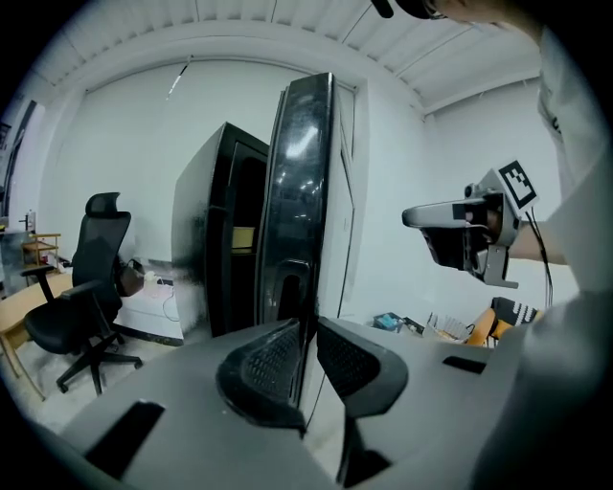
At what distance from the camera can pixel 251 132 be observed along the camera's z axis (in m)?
0.907

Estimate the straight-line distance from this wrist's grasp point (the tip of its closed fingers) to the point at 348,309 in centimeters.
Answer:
116.5

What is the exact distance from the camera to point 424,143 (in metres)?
1.246

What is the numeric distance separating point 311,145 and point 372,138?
1.342m

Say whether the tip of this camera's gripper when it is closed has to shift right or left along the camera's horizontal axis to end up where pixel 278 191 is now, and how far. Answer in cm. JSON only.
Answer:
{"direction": "left", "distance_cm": 2.8}

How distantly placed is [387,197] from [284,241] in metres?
1.295

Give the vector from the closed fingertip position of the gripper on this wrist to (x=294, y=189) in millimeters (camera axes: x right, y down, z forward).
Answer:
(-16, -93, -12)

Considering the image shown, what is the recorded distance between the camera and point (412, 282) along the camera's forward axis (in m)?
1.328

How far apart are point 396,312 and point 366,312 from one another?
0.446 meters

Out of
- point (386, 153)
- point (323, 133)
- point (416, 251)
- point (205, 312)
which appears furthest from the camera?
point (416, 251)

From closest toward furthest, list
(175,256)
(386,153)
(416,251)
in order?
(175,256)
(386,153)
(416,251)

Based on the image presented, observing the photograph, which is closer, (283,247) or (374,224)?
(283,247)

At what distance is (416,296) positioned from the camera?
4.540 ft

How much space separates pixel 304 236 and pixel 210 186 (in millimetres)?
123

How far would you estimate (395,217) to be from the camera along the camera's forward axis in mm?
1155

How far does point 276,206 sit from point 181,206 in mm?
270

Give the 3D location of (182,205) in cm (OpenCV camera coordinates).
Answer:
(-24.3, -7.9, 22.8)

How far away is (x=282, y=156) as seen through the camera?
9.7 centimetres

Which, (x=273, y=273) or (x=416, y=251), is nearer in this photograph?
(x=273, y=273)

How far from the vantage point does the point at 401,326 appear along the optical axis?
102.9 centimetres

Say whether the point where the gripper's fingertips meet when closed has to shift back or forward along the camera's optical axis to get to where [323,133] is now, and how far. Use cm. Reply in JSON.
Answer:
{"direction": "back", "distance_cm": 1.9}

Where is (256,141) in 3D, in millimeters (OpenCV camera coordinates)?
(-67, -140, 163)

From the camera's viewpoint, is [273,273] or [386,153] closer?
[273,273]

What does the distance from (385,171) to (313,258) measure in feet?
4.425

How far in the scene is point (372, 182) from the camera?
1.037m

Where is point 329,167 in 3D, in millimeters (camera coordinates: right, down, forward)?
(17, -56, 95)

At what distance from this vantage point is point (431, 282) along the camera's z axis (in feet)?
4.836
